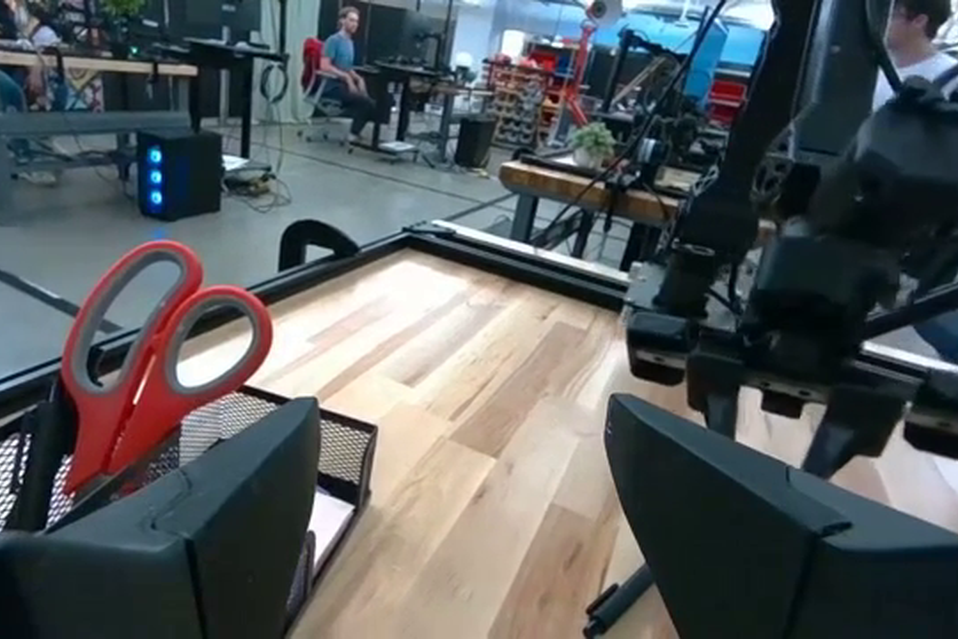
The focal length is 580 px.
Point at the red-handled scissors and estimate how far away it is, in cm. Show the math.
Pixel: (135, 409)
Opposite edges: (89, 295), (180, 420)
Size in the image = √((180 − 89)² + (420 − 295)²) = 155 px
Physical size ≈ 6.4 cm
Depth = focal length × physical size / size in the image = 580 × 6.4 / 155 = 23.9 cm
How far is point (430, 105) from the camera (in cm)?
558.0
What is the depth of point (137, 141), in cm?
344.0
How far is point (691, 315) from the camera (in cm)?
68.8
